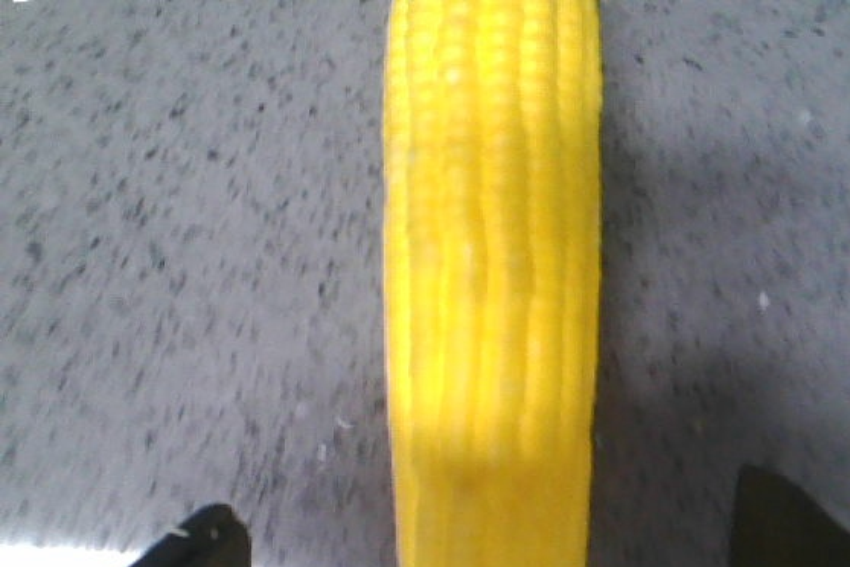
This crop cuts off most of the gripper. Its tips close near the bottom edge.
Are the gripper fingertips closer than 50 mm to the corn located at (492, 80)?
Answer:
no
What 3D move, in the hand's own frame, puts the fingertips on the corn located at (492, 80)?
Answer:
1 mm to the left, 68 mm up and 65 mm forward
